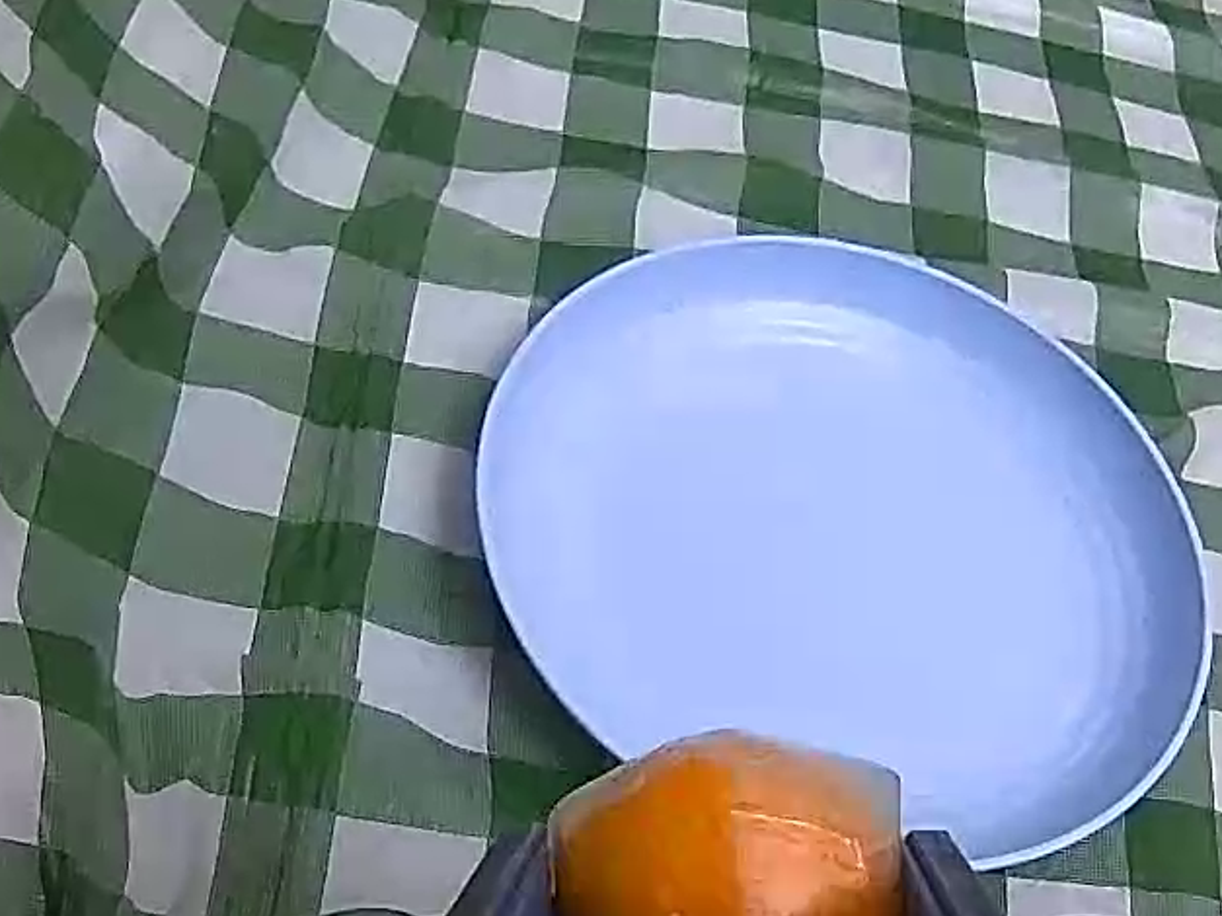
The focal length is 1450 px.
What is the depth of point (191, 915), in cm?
27.4
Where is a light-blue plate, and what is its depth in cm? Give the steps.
Location: (782, 488)
Edges: (484, 426), (1209, 641)
Apparent size = sqrt((1209 - 484)^2 + (641 - 426)^2) = 756 px
True size ≈ 19.7 cm
Depth = focal length * true size / apparent size = 1450 * 19.7 / 756 = 37.8 cm
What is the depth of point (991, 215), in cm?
49.1
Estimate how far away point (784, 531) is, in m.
0.38
